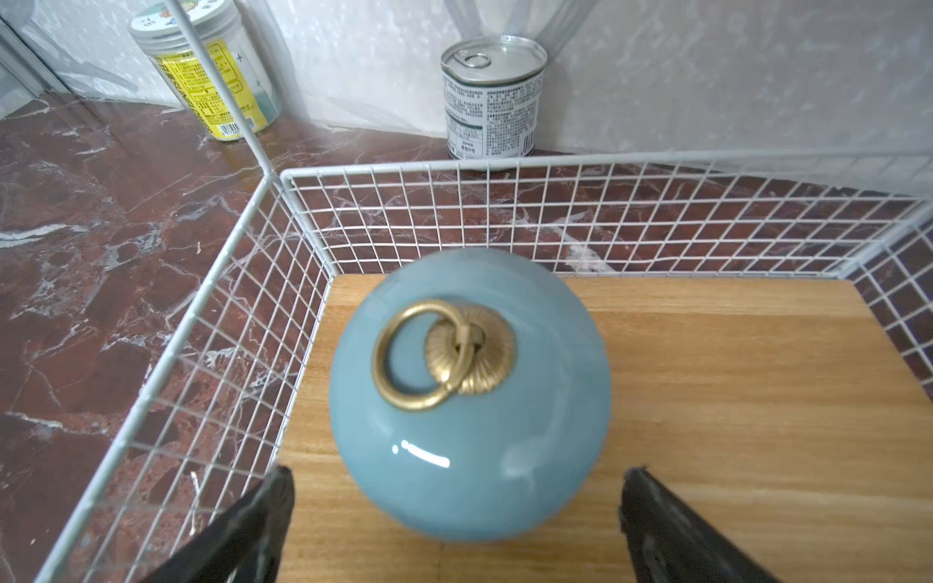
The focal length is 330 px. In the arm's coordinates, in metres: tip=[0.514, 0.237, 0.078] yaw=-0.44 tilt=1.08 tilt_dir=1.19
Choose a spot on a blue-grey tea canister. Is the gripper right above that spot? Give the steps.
Blue-grey tea canister: pixel (471, 389)
Going straight down, the gripper lands at: (457, 481)
Offset right in the image ≈ 0.006 m
Offset up in the image ≈ 0.013 m
Image right, in the arm's axes = (cos(yaw), sin(yaw)) = (cos(-0.44), sin(-0.44)) = (0.905, -0.426)
Image up, in the arm's axes = (-sin(yaw), cos(yaw)) = (0.426, 0.905)
Move = offset right × image right + offset up × image up = 0.006 × (0.905, -0.426) + 0.013 × (0.426, 0.905) = (0.011, 0.009) m
New position = tip + move = (0.514, 0.237) + (0.011, 0.009) = (0.525, 0.246) m
Length of the move = √(0.011² + 0.009²) = 0.014 m
Lined up (within 0.02 m)? 0.014 < 0.02, so yes
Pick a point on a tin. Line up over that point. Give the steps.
Tin: pixel (493, 67)
Going straight down, the gripper lands at: (457, 481)
Offset right in the image ≈ 0.023 m
Offset up in the image ≈ 0.235 m
Image right, in the arm's axes = (cos(yaw), sin(yaw)) = (cos(-0.44), sin(-0.44)) = (0.905, -0.426)
Image up, in the arm's axes = (-sin(yaw), cos(yaw)) = (0.426, 0.905)
Move = offset right × image right + offset up × image up = 0.023 × (0.905, -0.426) + 0.235 × (0.426, 0.905) = (0.121, 0.203) m
New position = tip + move = (0.514, 0.237) + (0.121, 0.203) = (0.635, 0.440) m
Length of the move = √(0.121² + 0.203²) = 0.236 m
Lined up to begin with (within 0.02 m)? 0.236 ≥ 0.02, so no
